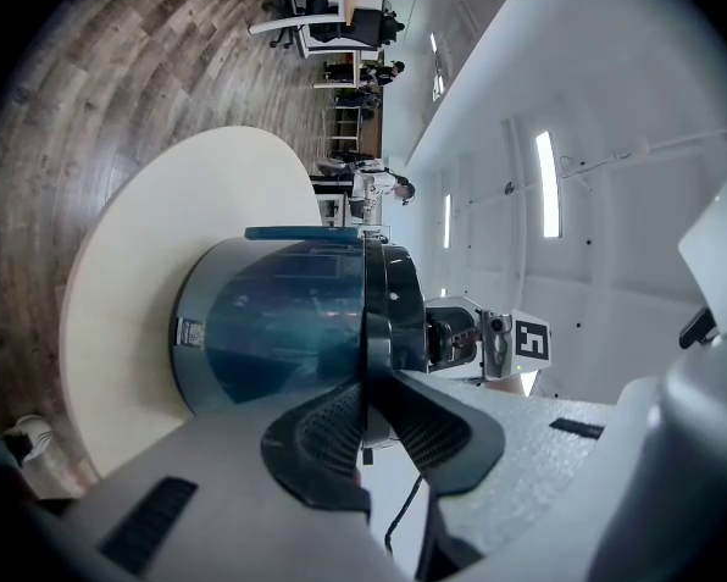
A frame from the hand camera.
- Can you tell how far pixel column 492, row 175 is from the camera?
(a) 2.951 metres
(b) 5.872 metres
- (a)
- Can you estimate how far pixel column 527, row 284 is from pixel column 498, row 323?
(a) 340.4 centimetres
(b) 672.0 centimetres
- (a)
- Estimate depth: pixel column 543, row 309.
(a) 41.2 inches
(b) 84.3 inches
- (b)
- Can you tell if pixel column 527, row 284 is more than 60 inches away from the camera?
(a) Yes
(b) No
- (a)
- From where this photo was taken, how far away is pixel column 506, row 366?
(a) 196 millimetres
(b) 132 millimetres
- (a)
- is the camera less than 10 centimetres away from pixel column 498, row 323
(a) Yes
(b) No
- (b)
